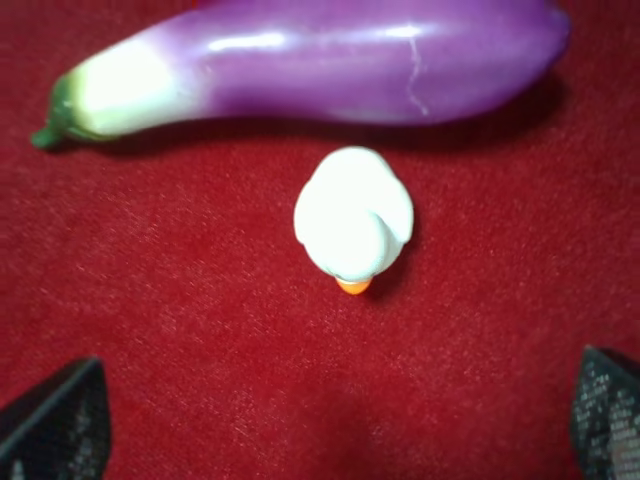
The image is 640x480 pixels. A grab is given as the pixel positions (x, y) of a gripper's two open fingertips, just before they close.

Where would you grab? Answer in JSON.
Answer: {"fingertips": [[270, 234], [438, 198]]}

